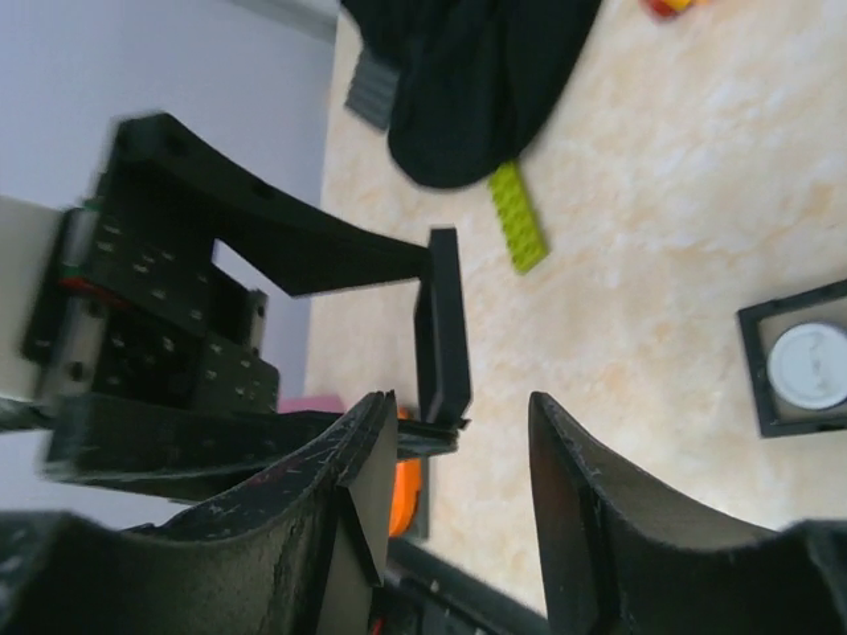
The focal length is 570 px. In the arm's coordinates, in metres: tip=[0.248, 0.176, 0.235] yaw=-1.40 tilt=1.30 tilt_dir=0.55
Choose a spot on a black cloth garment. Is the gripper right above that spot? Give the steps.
Black cloth garment: pixel (483, 53)
Where the gripper would land: (817, 427)
Error right in the image ≈ -0.202 m
Error up in the image ≈ 0.317 m
Image right, in the arm's axes = (cos(yaw), sin(yaw)) = (cos(-1.40), sin(-1.40)) = (0.170, -0.985)
Image up, in the arm's axes = (-sin(yaw), cos(yaw)) = (0.985, 0.170)
Move = error right × image right + error up × image up = -0.202 × (0.170, -0.985) + 0.317 × (0.985, 0.170) = (0.278, 0.253) m
Target = tip + move = (0.248, 0.176) + (0.278, 0.253) = (0.526, 0.429) m
Length of the move = √(0.278² + 0.253²) = 0.376 m
Lined up (within 0.02 m)? 0.376 ≥ 0.02, so no
